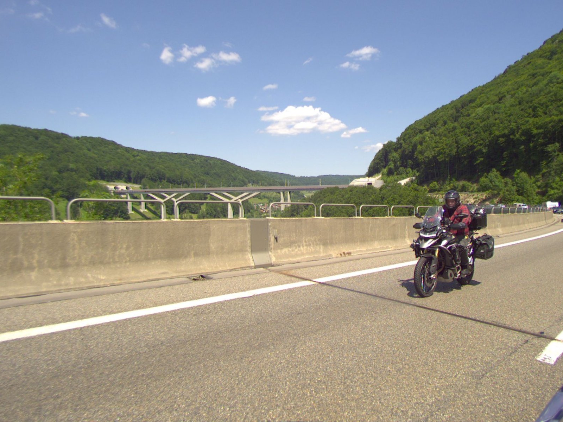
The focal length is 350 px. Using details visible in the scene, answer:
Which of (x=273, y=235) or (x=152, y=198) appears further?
(x=273, y=235)

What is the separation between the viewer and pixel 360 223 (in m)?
11.3

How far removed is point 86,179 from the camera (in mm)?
24072

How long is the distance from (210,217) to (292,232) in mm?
2438

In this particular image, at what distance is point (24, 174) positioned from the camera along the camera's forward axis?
16432 millimetres

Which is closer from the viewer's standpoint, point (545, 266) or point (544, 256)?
point (545, 266)

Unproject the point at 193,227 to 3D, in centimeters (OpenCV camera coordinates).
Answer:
(-191, 34, 774)

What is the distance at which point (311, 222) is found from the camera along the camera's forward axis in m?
9.89

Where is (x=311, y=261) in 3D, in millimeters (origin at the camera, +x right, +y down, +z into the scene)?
(790, 1284, 9193)

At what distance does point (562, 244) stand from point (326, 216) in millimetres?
10731

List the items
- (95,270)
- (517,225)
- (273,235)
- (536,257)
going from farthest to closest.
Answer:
(517,225)
(536,257)
(273,235)
(95,270)

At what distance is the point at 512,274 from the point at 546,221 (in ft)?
98.1

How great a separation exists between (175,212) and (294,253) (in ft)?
10.9

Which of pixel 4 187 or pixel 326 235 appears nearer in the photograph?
pixel 326 235

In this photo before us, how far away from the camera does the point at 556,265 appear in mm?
8671

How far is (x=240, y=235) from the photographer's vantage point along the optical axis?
27.8 ft

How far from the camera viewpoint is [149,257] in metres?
7.13

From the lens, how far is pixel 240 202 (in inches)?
338

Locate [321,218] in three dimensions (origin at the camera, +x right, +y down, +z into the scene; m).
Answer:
(1.15, 0.22, 10.12)

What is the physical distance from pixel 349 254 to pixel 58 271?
24.1 feet

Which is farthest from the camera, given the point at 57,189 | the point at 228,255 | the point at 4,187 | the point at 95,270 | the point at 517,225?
the point at 517,225

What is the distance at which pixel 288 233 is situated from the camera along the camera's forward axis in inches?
368

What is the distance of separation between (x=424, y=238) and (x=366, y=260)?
3678 mm
